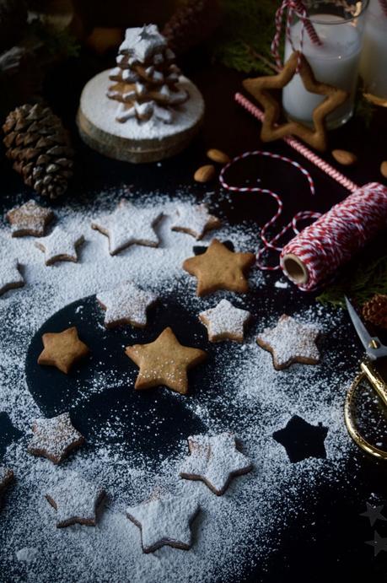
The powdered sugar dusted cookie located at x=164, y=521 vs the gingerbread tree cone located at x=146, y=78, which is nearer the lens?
The powdered sugar dusted cookie
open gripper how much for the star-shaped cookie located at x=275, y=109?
Approximately 3.2 inches
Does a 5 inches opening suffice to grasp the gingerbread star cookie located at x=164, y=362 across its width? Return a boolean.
True
